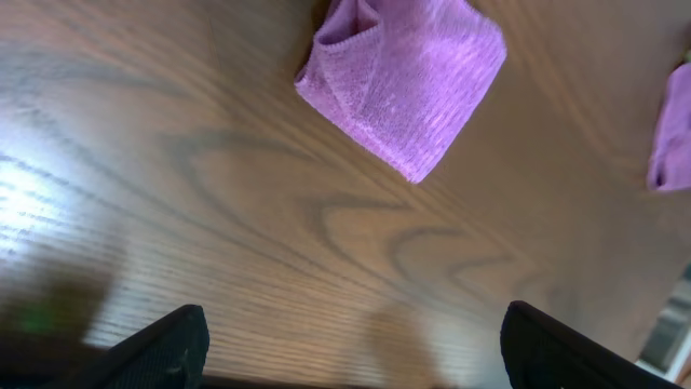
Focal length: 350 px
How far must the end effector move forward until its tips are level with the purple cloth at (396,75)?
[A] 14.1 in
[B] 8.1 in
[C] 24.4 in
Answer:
B
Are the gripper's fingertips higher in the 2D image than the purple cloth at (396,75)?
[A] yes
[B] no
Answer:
B
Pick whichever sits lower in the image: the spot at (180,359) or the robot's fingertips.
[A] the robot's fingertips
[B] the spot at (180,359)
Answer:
B
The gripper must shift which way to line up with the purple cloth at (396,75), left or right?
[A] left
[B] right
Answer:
B
